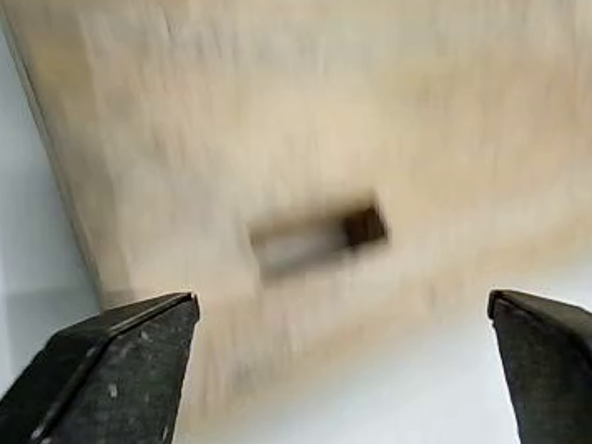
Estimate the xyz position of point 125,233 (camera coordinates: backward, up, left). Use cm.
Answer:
(-12.2, -0.3, 3.9)

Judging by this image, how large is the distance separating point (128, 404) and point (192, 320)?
27mm

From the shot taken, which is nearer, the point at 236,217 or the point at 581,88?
the point at 236,217

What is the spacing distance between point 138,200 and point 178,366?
48 millimetres

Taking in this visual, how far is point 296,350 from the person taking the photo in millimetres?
123

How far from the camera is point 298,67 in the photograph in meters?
0.154

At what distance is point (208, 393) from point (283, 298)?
2.8cm

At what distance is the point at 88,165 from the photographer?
0.127m

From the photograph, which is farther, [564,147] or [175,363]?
[564,147]

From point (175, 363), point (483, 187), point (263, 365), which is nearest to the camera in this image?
point (175, 363)

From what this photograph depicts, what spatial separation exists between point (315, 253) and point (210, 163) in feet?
0.119

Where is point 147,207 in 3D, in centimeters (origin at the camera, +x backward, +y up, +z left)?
(-12.6, 0.3, 3.5)

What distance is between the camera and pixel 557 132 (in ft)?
0.590

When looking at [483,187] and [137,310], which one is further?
[483,187]

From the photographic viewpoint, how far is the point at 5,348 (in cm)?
12.9

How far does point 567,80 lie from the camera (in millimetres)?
192

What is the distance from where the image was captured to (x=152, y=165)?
0.130 m

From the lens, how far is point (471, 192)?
6.14 inches

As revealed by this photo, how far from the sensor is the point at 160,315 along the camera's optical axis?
0.279 feet

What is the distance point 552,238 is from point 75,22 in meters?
0.151

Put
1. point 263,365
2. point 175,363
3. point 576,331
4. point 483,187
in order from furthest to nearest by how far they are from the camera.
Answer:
point 483,187 > point 263,365 > point 175,363 > point 576,331

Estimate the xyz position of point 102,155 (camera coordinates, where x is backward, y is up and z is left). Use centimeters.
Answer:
(-12.8, 1.5, 4.6)
